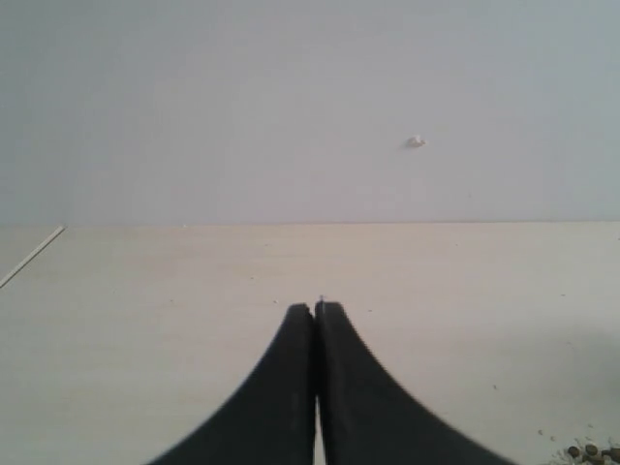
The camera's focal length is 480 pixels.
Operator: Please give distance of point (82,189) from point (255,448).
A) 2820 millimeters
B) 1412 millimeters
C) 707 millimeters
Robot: C
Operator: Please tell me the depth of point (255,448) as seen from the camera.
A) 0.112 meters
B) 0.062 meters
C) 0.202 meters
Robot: B
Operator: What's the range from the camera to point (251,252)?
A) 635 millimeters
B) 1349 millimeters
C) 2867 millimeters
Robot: A
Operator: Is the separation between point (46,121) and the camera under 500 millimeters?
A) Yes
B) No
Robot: B
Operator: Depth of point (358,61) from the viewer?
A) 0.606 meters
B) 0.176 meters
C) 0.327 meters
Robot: A
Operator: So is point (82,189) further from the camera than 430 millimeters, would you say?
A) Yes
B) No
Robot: A
